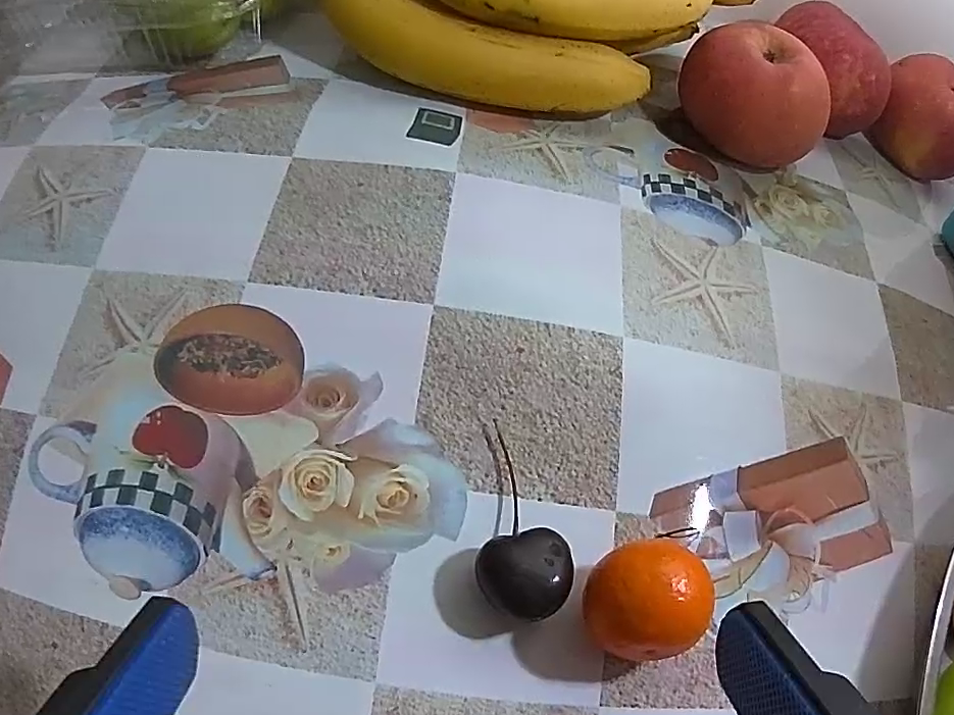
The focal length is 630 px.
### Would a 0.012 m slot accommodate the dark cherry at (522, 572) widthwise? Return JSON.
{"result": false}

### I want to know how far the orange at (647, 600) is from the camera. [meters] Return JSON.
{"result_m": 0.153}

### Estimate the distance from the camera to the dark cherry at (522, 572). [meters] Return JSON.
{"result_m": 0.165}

